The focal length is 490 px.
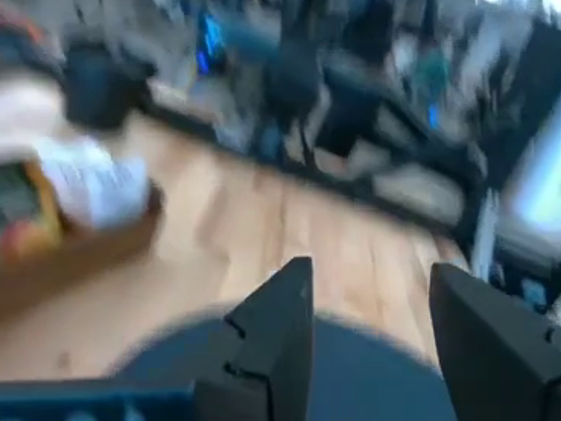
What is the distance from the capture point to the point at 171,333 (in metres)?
0.330

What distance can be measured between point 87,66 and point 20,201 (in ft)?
0.635

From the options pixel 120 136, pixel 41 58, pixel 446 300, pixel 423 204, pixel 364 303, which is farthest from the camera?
pixel 423 204

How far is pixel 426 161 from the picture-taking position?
760 millimetres

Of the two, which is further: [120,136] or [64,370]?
[120,136]

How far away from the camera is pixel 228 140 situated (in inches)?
23.03

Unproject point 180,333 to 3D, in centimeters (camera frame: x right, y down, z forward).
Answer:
(-6.4, 8.0, 33.3)

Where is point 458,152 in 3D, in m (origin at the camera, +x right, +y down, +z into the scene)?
(0.281, -0.091, 0.749)

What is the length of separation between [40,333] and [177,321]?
0.080 metres

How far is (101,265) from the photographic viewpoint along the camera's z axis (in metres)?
0.352

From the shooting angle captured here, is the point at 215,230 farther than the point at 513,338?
Yes

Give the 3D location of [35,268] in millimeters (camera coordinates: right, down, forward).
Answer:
(-144, 34, 310)

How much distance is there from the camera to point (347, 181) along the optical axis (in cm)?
61.7

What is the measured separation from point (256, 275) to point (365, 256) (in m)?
0.137

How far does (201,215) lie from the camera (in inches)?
17.69

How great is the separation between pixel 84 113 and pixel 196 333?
25.9cm

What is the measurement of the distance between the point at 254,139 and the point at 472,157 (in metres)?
0.361

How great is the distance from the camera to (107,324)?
1.051ft

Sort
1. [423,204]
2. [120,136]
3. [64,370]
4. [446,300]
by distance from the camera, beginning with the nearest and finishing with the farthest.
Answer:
[446,300], [64,370], [120,136], [423,204]

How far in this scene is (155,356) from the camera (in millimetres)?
312

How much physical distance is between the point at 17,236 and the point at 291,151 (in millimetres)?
371

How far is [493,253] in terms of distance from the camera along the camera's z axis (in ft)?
2.026
